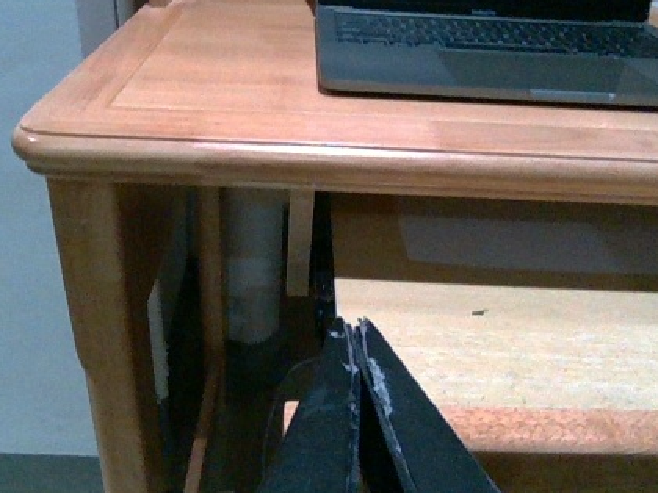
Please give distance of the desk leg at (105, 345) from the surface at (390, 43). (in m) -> 0.295 m
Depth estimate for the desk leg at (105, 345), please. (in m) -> 0.391 m
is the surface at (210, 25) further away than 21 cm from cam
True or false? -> true
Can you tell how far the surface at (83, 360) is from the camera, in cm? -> 39.7 cm
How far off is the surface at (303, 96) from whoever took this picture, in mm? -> 382 mm
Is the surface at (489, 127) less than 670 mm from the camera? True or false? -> true
